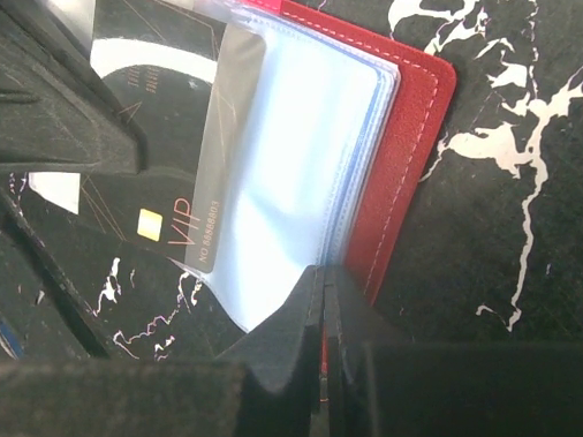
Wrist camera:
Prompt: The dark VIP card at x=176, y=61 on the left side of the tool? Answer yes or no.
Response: yes

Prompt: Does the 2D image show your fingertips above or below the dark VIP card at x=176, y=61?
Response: below

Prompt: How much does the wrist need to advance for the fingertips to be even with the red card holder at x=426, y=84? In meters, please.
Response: 0.022

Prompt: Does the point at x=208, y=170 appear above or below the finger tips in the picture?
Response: above

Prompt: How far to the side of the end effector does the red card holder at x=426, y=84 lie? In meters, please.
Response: 0.026 to the right

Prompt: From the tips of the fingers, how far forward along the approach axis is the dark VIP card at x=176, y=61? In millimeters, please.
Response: 58

